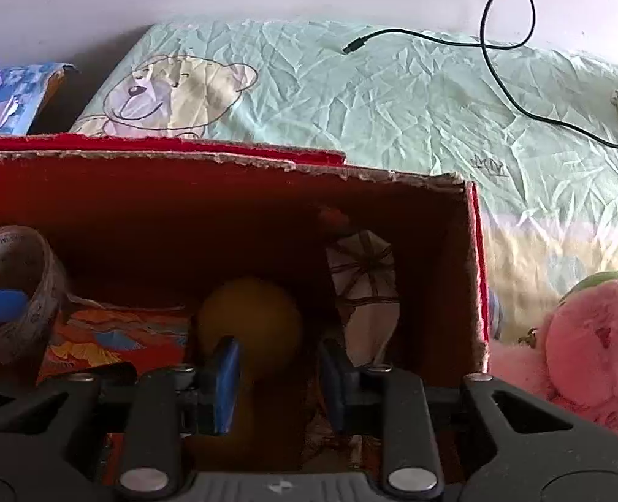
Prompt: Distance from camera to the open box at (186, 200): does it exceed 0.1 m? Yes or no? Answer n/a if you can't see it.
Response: yes

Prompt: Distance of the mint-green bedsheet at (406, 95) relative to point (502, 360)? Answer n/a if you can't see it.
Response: 0.305 m

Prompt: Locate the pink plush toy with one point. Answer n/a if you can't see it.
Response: (615, 359)

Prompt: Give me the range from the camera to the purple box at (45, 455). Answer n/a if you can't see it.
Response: n/a

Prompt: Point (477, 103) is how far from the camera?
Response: 0.416 m

